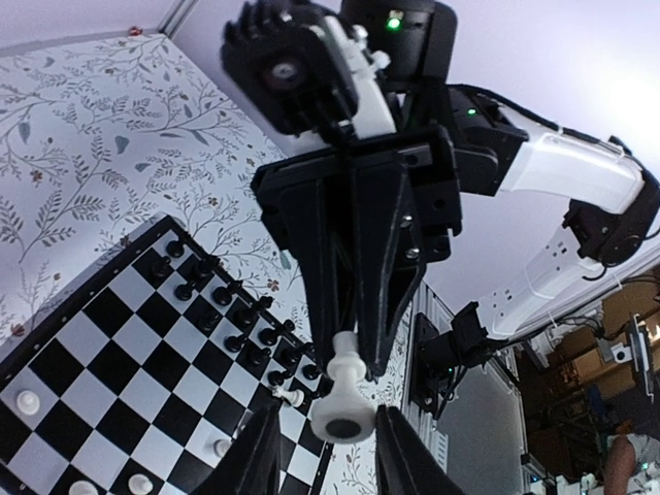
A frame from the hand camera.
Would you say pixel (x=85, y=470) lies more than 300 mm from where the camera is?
no

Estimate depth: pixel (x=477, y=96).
approximately 253 mm

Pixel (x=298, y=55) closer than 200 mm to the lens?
yes

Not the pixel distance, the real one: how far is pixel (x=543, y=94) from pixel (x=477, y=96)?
approximately 372 mm

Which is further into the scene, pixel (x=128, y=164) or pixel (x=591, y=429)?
pixel (x=591, y=429)

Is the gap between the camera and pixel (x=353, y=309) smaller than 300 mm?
yes

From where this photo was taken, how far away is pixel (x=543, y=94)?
approximately 491 mm

